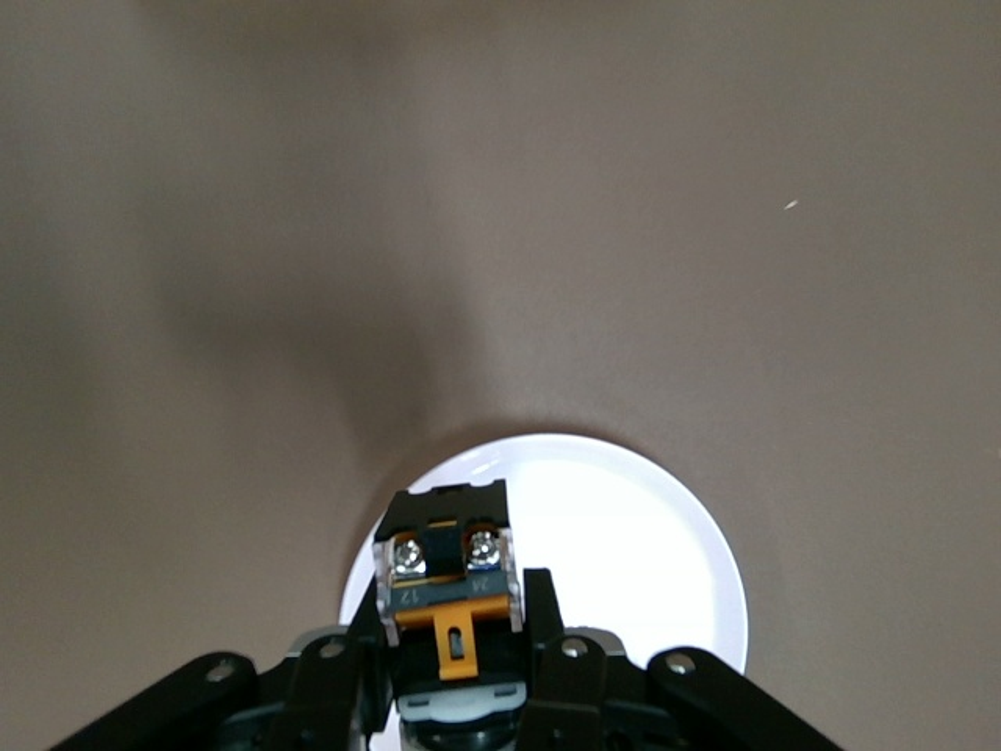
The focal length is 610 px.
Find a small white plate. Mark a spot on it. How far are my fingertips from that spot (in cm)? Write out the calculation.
Where the fingertips would meet: at (464, 598), depth ~ 16.4 cm
Small white plate: at (637, 556), depth ~ 28.1 cm
Forward = object depth - fingertip depth = 28.1 - 16.4 = 11.7 cm
Right of the fingertips ~ 7.3 cm
Down from the fingertips ~ 2.3 cm
Straight-line distance = sqrt(forward**2 + right**2 + down**2) = sqrt(11.7**2 + 7.3**2 + 2.3**2) = 14.0 cm
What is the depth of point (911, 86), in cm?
29.5
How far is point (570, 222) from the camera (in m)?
0.28
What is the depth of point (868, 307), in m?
0.29
